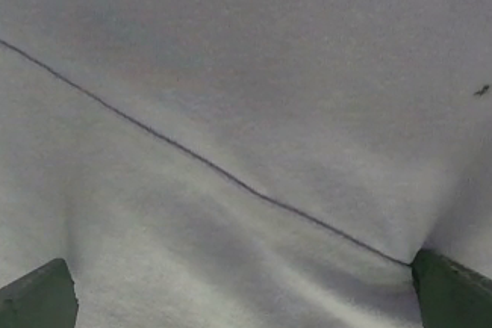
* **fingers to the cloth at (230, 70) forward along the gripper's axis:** 2.4 centimetres.
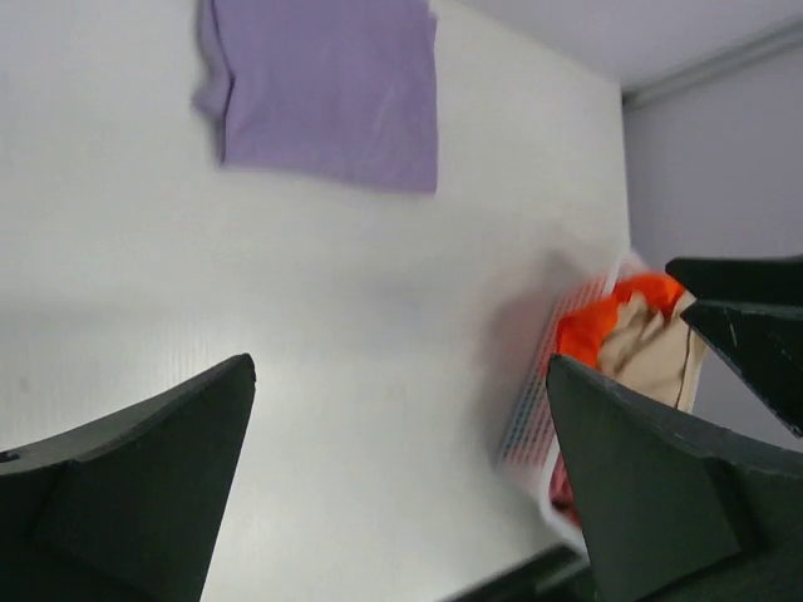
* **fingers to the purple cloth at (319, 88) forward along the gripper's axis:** 37.5 centimetres.
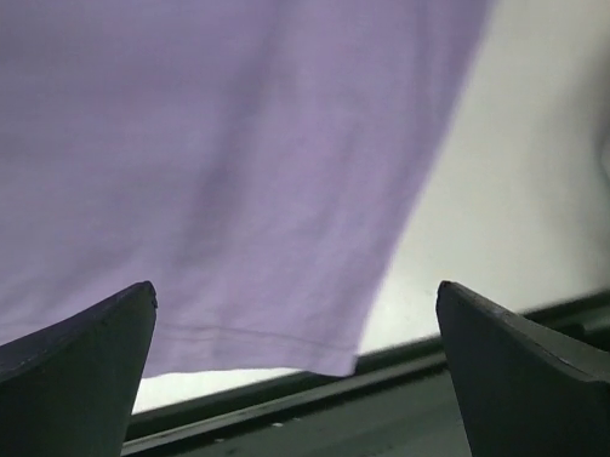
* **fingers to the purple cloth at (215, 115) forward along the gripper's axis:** 9.8 centimetres.
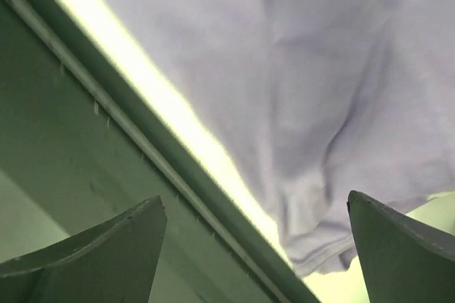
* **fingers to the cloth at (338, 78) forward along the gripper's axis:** 10.8 centimetres.
